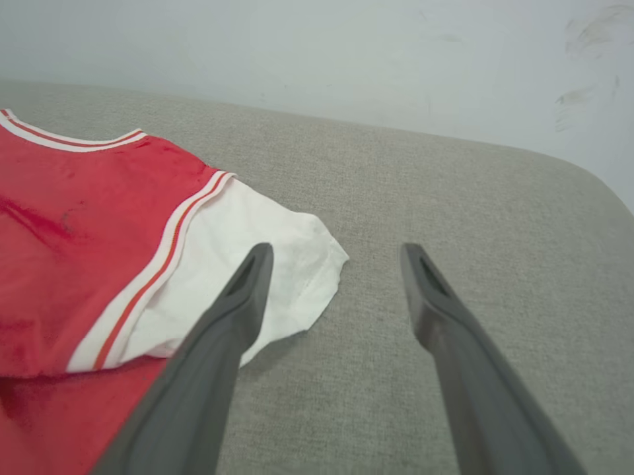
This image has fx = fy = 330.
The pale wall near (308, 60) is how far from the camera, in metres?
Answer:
~0.484 metres
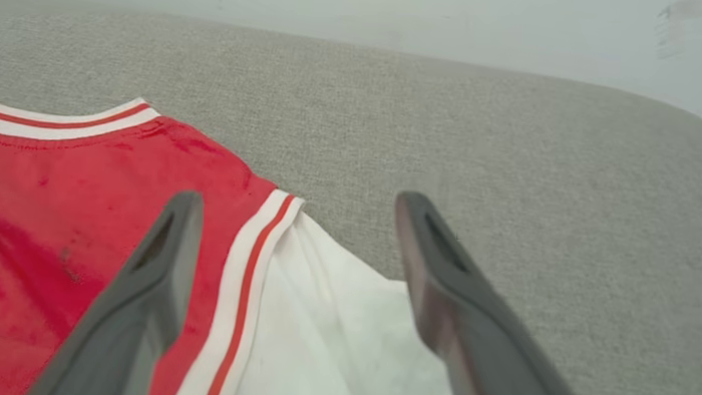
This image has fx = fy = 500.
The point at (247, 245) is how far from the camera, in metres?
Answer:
~0.200 metres
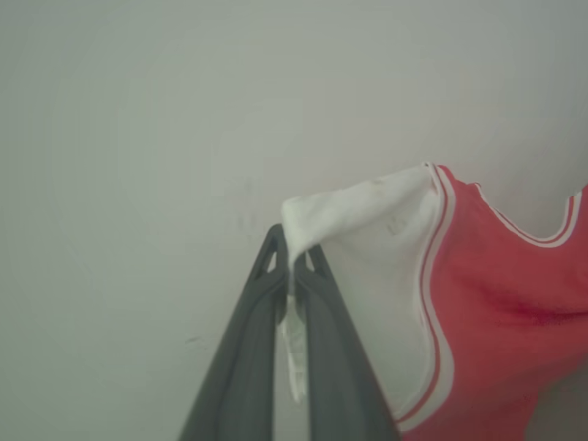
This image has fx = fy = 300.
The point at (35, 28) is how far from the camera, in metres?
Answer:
~0.221 metres
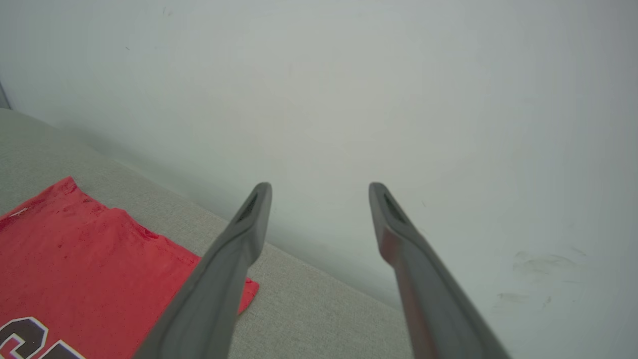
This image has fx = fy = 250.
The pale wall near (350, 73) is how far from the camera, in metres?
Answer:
~0.353 metres
